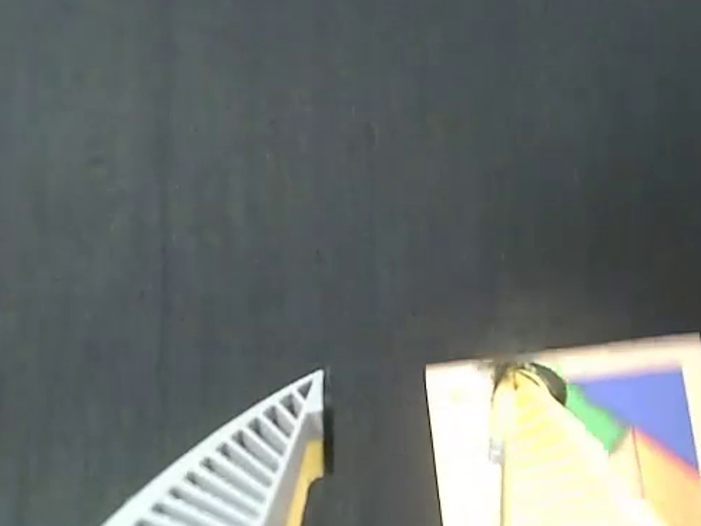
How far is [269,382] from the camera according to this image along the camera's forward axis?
28.4cm

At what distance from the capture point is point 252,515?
0.089 m

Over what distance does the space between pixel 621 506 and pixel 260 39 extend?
0.879 feet

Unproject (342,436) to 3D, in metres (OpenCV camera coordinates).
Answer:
(-0.003, 0.075, 0.279)

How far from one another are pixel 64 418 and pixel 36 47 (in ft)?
0.557

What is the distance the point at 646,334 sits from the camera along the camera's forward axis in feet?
0.911

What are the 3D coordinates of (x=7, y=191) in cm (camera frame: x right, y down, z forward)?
(-15.5, -3.2, 30.1)

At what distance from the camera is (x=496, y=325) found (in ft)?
0.924

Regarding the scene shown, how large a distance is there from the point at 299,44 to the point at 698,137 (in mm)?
185

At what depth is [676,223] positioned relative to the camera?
28.5cm

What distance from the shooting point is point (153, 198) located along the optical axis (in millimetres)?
298

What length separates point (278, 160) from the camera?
0.978 feet

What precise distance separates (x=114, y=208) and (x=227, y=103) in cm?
7.0

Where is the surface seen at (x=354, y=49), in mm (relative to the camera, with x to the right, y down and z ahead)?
(2, -98, 302)

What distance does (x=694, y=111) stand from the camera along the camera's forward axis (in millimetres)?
291

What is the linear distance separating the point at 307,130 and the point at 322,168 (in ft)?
0.064

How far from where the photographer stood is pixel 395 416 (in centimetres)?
27.8

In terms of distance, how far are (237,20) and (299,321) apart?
0.141 metres
